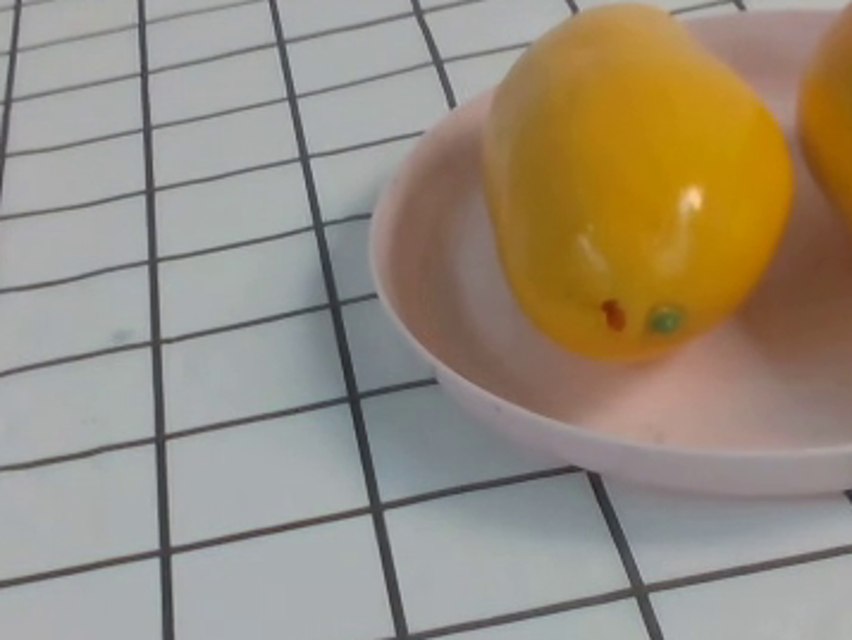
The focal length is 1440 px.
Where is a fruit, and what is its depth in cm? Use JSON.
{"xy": [638, 185], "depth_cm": 30.2}
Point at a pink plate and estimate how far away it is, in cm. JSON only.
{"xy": [824, 392], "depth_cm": 32.7}
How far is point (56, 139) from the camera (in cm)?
50.8
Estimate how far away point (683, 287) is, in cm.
29.8
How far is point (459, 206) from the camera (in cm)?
40.0
